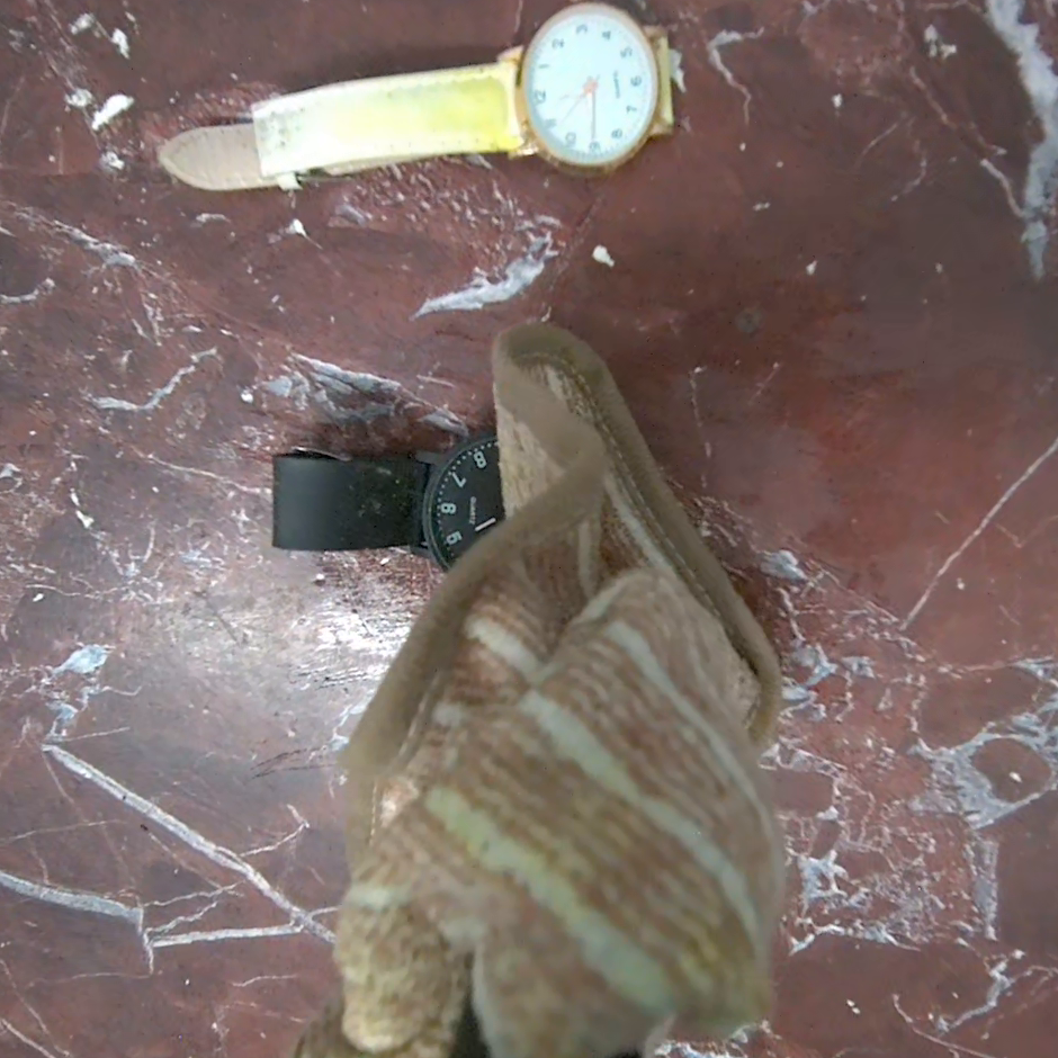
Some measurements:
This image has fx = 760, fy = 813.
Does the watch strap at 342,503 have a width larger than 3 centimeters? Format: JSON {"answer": false}
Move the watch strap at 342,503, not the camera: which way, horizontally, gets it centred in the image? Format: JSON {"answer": "right"}
